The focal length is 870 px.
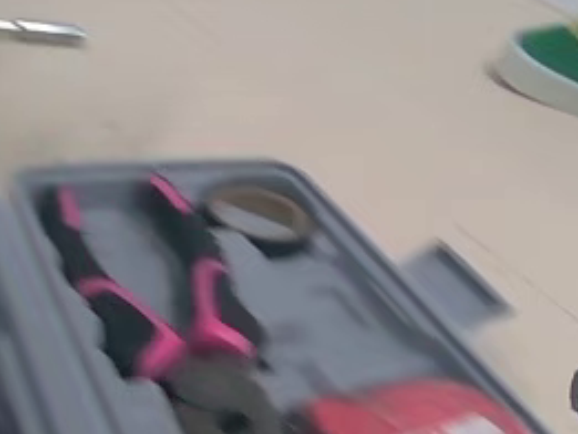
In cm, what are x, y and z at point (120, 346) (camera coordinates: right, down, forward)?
(-4.8, 3.7, 24.9)

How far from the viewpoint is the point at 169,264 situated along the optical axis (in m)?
0.300

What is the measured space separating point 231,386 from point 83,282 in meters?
0.062

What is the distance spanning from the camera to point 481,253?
15.03 inches

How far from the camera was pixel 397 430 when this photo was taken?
9.11 inches

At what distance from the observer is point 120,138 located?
397 mm

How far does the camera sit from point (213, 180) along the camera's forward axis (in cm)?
34.9

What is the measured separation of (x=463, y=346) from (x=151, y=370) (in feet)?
0.331

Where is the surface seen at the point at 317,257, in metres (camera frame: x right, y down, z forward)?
(0.011, 0.016, 0.327)

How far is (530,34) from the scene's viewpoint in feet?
2.019

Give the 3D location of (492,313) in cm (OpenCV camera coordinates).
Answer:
(6.7, 3.2, 29.4)

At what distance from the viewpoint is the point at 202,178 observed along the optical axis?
34.6 centimetres

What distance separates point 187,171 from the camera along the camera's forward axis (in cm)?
34.4

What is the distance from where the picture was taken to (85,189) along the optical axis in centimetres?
32.2
